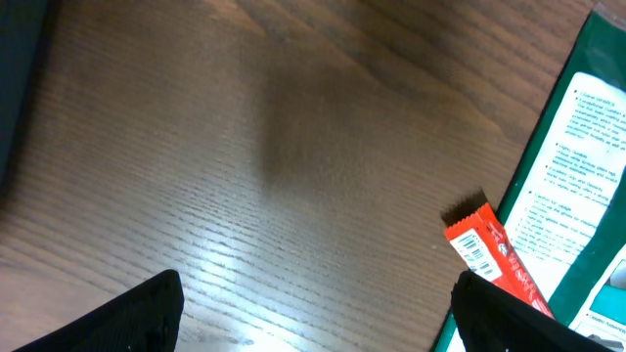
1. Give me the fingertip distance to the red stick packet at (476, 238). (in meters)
0.137 m
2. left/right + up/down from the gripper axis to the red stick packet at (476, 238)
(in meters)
Right by 0.098 m and down by 0.045 m
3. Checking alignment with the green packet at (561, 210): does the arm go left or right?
Right
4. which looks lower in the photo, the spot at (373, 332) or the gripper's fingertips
The spot at (373, 332)
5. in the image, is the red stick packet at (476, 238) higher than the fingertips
Yes
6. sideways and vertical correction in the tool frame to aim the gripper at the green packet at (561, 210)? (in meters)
Right by 0.153 m and down by 0.032 m
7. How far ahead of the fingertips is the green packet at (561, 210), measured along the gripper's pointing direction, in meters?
0.096 m
